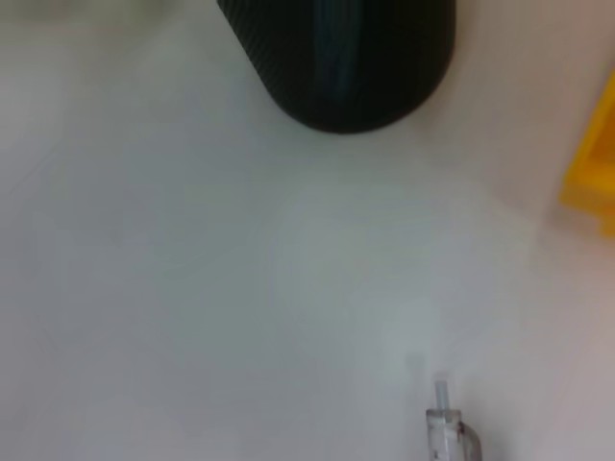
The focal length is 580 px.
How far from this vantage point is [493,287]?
201 mm

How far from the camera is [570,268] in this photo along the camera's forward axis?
19.8 centimetres

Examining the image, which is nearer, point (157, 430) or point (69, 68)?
point (157, 430)

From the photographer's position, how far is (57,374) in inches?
8.97

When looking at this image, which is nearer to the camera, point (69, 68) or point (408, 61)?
point (408, 61)

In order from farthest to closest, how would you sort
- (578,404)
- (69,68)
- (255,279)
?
(69,68) → (255,279) → (578,404)

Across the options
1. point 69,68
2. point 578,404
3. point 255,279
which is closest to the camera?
point 578,404

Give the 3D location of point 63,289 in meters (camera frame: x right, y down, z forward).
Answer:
(-0.100, 0.023, 0.236)

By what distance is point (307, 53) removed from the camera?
0.580ft

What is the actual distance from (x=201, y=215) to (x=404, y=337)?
3.61 inches

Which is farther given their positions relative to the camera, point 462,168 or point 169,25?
point 169,25

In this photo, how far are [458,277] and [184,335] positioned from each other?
104 millimetres

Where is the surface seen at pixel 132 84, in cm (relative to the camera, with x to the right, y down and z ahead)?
(-7.8, -6.3, 25.1)

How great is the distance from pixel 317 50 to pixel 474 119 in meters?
0.073

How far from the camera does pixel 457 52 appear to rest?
223mm

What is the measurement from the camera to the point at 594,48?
0.698 ft

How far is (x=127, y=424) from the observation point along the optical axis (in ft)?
0.714

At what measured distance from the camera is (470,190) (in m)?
0.211

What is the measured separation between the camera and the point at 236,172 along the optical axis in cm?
23.2

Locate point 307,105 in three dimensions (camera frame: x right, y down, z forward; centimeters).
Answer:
(-0.3, -4.6, 21.2)

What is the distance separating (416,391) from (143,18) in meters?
0.193

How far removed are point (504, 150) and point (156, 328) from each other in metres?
0.146

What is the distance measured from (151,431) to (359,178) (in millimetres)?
121
